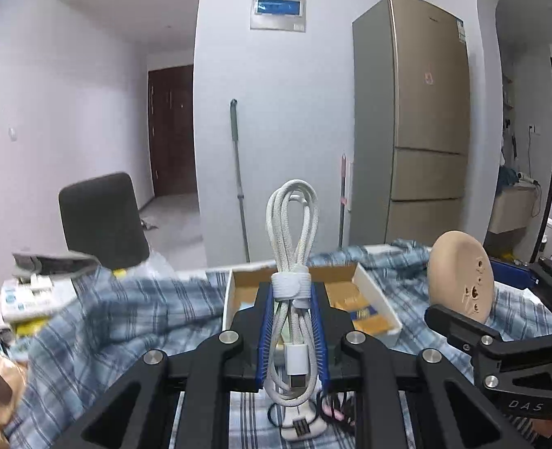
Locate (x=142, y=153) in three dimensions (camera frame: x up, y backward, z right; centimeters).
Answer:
(107.9, -337.2, -206.2)

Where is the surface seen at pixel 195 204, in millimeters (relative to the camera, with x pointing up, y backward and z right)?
(289, -3559, -1179)

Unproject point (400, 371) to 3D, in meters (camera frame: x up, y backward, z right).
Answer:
(-0.047, -0.063, 0.039)

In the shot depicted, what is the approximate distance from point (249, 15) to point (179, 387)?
1.627 meters

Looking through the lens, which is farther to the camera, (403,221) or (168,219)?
(168,219)

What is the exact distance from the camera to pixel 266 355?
7.8 cm

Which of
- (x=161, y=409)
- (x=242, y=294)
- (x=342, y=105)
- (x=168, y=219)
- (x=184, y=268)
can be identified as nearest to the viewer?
(x=161, y=409)

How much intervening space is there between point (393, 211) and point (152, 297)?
42.44 inches

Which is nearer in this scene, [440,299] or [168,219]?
[440,299]

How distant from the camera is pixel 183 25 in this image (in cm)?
220.7

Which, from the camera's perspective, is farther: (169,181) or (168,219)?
(169,181)

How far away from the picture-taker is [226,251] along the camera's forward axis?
5.188 feet

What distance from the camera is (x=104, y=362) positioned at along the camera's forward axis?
9.68 inches

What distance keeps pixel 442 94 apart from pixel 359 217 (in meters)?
0.869

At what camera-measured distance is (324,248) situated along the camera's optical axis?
1663 millimetres

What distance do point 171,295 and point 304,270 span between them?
0.311m

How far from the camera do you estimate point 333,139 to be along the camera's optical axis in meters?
1.421

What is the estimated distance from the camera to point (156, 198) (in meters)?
3.894

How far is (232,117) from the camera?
4.225 feet

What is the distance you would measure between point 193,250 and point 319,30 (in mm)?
2054

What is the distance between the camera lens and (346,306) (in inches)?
14.15

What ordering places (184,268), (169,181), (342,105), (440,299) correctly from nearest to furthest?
(440,299) < (342,105) < (184,268) < (169,181)

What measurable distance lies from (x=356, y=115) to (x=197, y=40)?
1.048 metres
